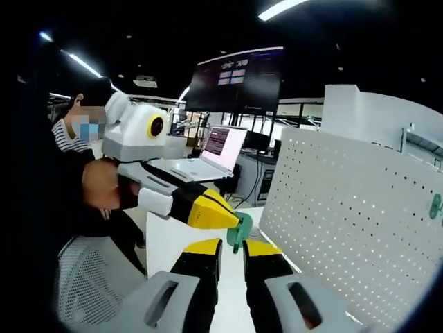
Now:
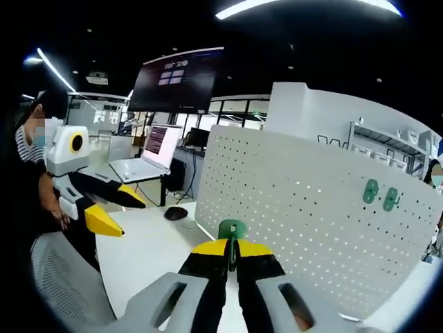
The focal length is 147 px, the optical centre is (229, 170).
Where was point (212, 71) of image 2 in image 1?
[275, 71]
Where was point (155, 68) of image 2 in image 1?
[212, 68]
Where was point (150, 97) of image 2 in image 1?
[209, 97]
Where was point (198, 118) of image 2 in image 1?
[253, 122]
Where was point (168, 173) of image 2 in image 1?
[231, 175]
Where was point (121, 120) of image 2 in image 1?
[173, 121]
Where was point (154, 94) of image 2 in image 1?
[213, 94]
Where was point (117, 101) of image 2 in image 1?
[167, 103]
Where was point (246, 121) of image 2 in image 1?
[301, 125]
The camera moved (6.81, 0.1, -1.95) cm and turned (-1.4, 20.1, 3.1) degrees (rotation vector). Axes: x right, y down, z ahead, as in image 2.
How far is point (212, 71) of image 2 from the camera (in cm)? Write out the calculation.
Same point in image 1: (275, 71)
Lens distortion: too large to triangulate
Depth ~ 53.3 cm
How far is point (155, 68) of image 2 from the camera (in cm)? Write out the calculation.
Same point in image 1: (212, 68)
Lens distortion: too large to triangulate
Depth ~ 62.7 cm
